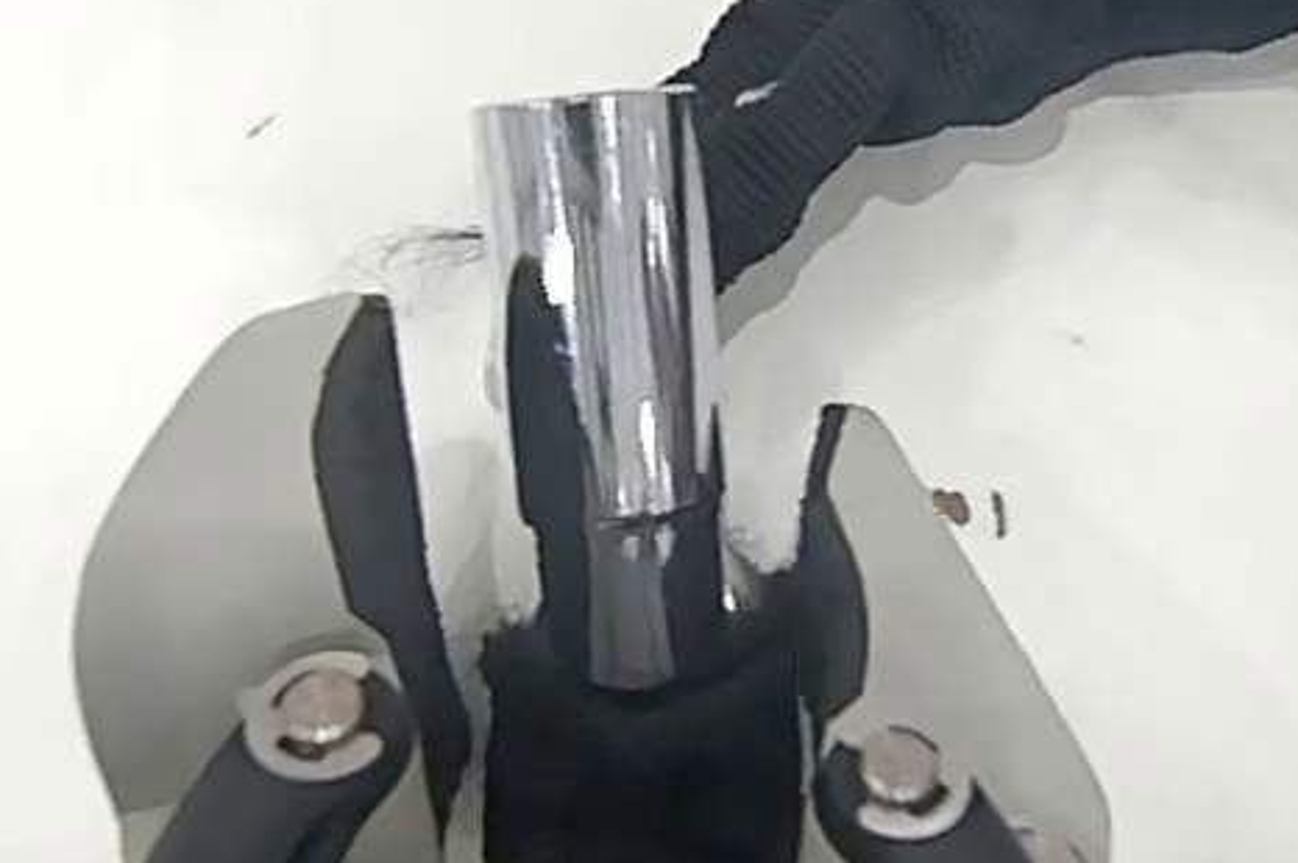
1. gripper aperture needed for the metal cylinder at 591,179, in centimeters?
1.7
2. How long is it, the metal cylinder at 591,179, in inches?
1.9
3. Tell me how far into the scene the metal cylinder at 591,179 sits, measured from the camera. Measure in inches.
4.2
